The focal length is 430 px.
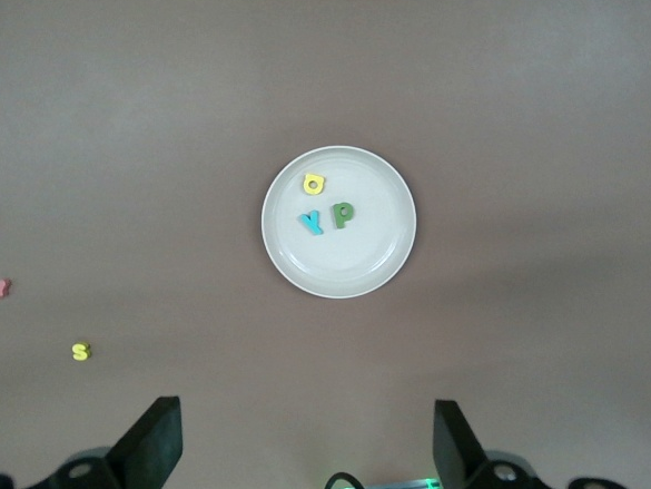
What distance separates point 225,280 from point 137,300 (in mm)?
128

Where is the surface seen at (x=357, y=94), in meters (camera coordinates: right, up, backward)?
(0.040, 0.187, -0.538)

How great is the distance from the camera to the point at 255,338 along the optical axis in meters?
0.616

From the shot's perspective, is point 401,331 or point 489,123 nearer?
point 489,123

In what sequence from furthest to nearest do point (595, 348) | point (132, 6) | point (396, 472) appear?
point (396, 472), point (595, 348), point (132, 6)

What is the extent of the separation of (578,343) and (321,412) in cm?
39.0

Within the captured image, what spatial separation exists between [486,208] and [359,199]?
170 mm

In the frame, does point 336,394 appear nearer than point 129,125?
No

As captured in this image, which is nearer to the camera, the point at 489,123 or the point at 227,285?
the point at 489,123

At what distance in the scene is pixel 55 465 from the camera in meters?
0.672

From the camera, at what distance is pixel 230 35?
1.724 ft

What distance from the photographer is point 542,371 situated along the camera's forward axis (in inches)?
24.26

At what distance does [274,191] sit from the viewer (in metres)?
0.547

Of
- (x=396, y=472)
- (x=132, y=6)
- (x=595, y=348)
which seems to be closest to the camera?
(x=132, y=6)

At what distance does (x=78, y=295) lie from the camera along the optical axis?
0.606m

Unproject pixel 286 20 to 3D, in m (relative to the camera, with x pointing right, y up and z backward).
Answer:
(-0.046, 0.268, -0.520)

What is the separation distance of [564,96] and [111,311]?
0.668 m

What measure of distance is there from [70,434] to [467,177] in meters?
0.695

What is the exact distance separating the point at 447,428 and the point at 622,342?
2.051ft

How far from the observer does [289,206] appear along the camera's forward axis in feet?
1.857

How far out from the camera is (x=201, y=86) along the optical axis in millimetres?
539

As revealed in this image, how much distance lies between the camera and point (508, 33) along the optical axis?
0.517 metres

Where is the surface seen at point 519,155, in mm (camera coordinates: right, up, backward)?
(251, 115, -549)
